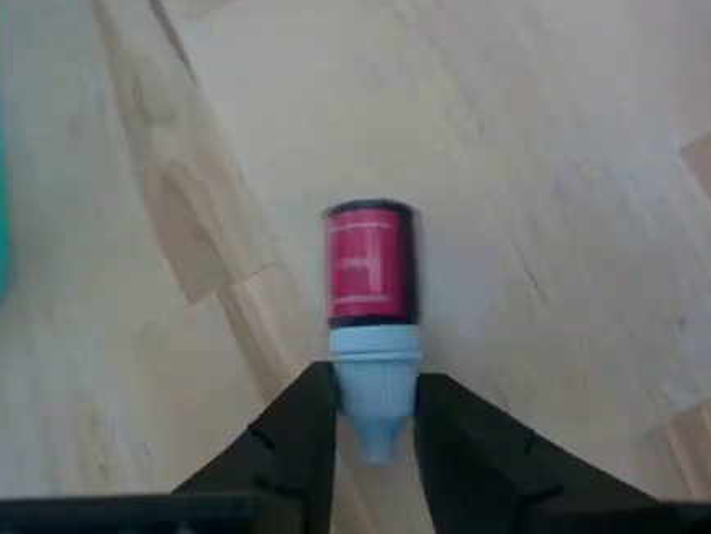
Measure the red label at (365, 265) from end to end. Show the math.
Actual size ≈ 2.0 cm
Edges: (364, 210), (367, 315)
Size in the image = √((367 − 364)² + (315 − 210)²) = 105 px
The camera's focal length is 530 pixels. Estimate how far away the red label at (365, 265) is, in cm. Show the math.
Depth = focal length × actual size / size in the image = 530 × 2.0 / 105 = 10.1 cm
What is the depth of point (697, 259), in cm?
10.9
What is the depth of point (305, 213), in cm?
11.6
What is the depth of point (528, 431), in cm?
7.7
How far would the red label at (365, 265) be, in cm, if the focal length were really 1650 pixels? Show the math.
Depth = focal length × actual size / size in the image = 1650 × 2.0 / 105 = 31.4 cm
